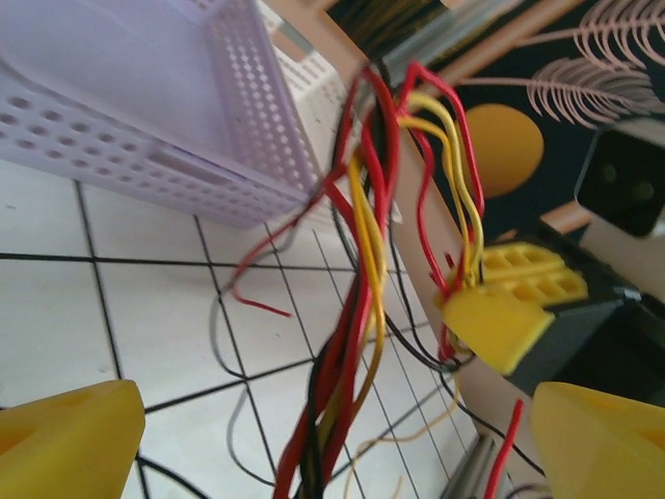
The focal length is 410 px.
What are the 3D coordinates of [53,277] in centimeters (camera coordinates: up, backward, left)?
(-1.5, -23.5, 16.0)

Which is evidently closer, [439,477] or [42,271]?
[42,271]

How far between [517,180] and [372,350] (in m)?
0.452

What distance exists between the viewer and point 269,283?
0.404 meters

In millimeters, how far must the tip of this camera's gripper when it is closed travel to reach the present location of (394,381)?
462

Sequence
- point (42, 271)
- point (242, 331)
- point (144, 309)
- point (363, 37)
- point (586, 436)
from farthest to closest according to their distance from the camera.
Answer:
point (363, 37), point (242, 331), point (144, 309), point (42, 271), point (586, 436)

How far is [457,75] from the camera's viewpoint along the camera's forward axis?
2.653 feet

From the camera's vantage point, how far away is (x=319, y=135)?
0.686 m

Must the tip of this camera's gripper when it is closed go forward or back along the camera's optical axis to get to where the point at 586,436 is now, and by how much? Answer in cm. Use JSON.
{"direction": "back", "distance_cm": 1.8}

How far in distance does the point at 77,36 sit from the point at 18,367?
0.274 meters

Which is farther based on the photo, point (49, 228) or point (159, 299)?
point (159, 299)

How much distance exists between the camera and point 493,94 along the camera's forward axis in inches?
30.55

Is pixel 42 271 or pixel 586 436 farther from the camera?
pixel 42 271

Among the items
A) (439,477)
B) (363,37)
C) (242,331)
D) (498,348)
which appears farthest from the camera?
(363,37)

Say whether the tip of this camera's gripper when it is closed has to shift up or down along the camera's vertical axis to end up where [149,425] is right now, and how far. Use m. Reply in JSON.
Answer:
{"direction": "down", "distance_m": 0.069}

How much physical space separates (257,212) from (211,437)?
19.0 centimetres

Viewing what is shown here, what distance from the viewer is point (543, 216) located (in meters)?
0.728

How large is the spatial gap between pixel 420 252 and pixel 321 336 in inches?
17.25

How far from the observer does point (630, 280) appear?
191 millimetres

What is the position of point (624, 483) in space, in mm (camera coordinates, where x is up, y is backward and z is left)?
(-38, -67, -48)

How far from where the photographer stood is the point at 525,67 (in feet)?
2.455

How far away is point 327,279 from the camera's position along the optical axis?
505 millimetres

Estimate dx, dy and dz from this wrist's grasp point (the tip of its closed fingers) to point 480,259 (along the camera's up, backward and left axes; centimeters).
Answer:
(3.1, -7.5, -6.0)

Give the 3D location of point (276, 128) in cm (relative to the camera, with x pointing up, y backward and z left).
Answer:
(12.8, -42.5, 5.5)

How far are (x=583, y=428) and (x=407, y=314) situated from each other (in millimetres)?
599

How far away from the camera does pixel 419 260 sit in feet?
2.698

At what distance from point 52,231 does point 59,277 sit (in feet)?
0.100
